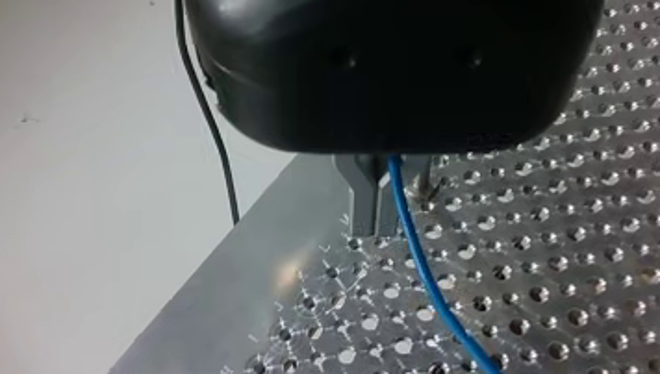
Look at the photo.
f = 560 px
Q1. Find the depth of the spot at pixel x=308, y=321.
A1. It's about 285 mm away.

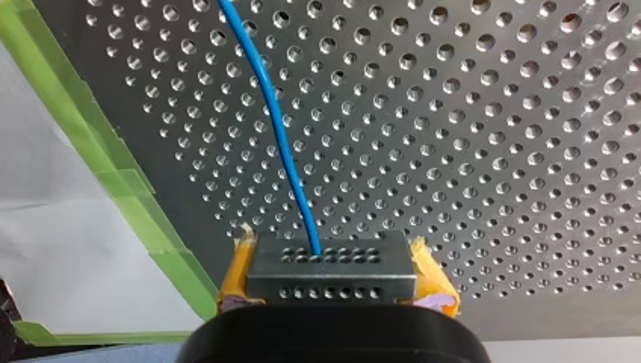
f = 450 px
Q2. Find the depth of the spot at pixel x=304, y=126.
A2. It's about 291 mm away.

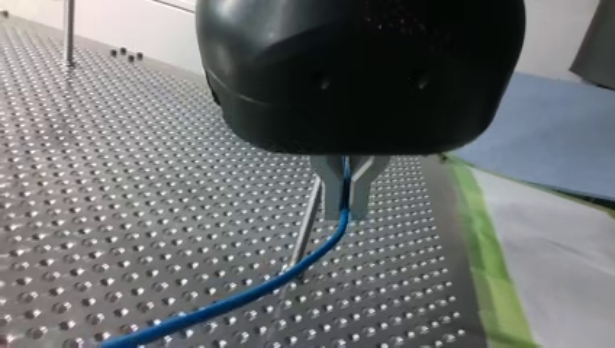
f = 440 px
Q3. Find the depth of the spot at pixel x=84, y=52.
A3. It's about 680 mm away.

